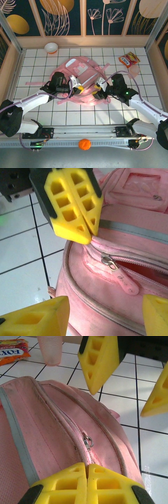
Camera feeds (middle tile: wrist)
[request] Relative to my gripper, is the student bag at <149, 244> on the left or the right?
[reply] right
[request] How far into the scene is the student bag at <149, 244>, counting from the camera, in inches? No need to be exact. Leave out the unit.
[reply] 6
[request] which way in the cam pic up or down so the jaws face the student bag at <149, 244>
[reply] up
